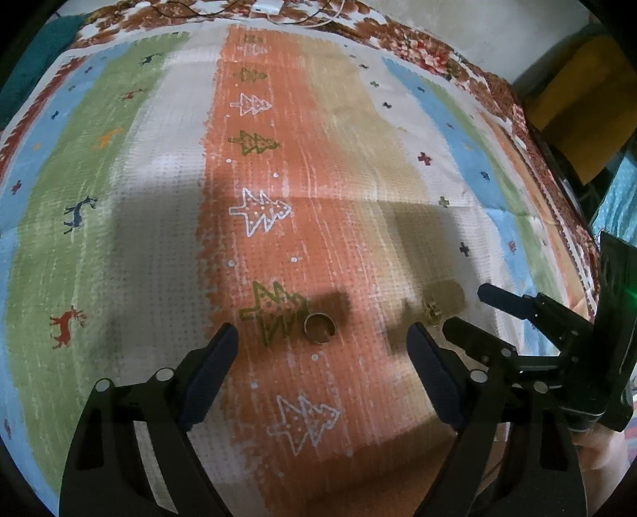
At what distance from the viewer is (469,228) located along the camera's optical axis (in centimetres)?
23.9

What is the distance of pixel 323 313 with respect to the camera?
151 mm

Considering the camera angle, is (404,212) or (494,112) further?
(494,112)

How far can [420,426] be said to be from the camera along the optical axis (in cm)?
14.1

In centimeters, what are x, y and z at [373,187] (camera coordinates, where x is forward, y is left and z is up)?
(20.7, -4.5, 6.7)

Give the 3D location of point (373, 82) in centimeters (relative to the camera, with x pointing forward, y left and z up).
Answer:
(30.8, -8.1, 28.8)

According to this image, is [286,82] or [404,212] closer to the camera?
[404,212]

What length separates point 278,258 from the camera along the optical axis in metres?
0.154

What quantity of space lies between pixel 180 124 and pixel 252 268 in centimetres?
14.9

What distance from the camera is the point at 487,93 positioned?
1.979 ft

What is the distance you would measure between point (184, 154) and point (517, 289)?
0.390 metres

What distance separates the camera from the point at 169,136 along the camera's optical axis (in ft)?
0.505

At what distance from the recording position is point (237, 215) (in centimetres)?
15.4

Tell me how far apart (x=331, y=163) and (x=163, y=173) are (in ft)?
0.453

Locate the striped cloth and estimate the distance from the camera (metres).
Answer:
[159,198], 0.136 metres

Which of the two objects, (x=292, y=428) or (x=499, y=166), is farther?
(x=499, y=166)

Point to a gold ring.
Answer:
(318, 327)

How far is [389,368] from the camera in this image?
0.151 m

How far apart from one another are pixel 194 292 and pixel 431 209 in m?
0.220
